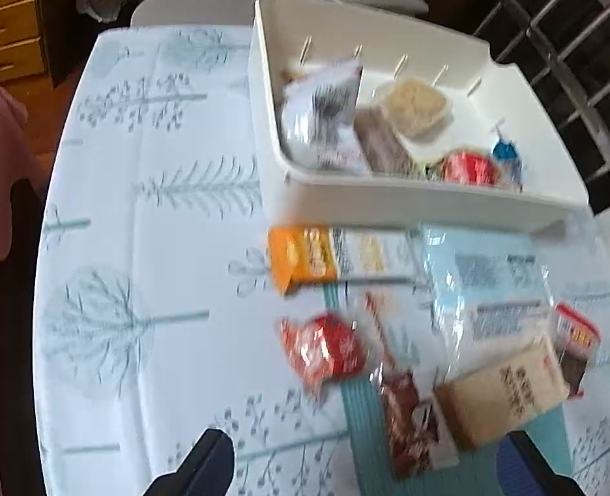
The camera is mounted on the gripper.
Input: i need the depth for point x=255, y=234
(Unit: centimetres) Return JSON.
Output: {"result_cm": 33.1}
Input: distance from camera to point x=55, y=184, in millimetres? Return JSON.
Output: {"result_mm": 306}
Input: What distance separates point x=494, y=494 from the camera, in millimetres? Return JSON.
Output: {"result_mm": 267}
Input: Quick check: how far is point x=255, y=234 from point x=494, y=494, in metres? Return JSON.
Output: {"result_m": 0.305}
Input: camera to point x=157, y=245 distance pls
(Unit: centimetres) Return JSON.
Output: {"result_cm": 30.5}
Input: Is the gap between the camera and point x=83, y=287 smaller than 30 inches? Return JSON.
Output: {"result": true}
